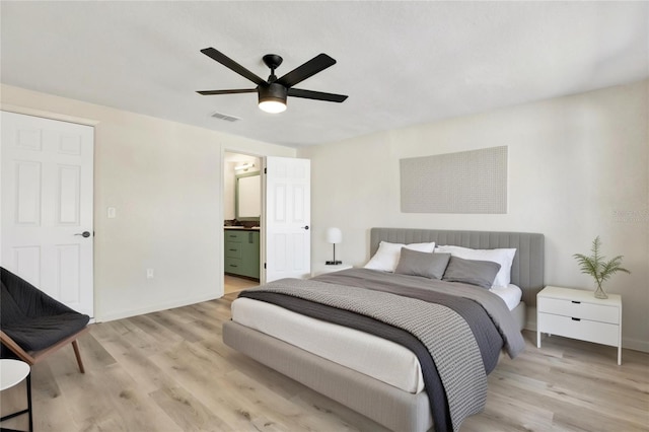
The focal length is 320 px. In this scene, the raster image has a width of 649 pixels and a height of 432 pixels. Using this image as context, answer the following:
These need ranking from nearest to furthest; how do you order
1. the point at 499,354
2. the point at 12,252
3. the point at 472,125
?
1. the point at 499,354
2. the point at 12,252
3. the point at 472,125

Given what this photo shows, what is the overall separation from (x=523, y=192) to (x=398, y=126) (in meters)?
1.70

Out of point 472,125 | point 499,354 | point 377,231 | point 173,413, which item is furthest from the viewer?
point 377,231

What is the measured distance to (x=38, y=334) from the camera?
207 centimetres

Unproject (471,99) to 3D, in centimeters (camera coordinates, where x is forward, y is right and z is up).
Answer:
(325, 151, 119)

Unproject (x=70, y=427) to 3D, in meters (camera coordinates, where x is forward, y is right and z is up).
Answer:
(1.79, -1.44, -1.19)

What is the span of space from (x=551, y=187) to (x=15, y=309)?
4.83 meters

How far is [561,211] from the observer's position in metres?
3.17

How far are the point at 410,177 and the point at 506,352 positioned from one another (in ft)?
7.92

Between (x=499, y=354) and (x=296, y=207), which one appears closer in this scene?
(x=499, y=354)

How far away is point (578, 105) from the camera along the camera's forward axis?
3.08m

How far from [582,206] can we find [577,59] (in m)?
1.39

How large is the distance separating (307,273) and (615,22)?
4375 millimetres

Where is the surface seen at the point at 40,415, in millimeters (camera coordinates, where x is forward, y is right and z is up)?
(1889, -1698, -1190)

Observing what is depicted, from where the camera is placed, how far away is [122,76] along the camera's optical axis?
8.96 ft

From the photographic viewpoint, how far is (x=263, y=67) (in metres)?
2.55

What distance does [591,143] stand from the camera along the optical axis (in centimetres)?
302

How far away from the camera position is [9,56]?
241 cm

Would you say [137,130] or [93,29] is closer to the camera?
[93,29]

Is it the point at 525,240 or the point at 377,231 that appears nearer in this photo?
the point at 525,240

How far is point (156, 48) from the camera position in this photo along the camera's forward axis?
2266 mm

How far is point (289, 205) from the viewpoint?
5012 mm

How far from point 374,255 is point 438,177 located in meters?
1.28
